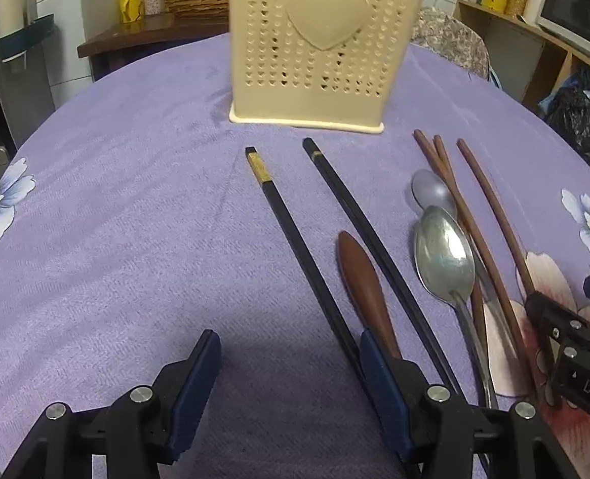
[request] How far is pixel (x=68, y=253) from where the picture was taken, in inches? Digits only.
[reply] 6
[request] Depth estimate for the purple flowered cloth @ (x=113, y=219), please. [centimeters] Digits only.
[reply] 16
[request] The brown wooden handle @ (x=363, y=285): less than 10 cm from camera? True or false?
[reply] false
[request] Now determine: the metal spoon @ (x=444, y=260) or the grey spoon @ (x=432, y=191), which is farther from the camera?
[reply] grey spoon
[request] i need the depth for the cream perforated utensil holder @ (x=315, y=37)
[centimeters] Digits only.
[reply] 18
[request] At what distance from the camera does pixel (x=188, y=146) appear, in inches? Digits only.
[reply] 8
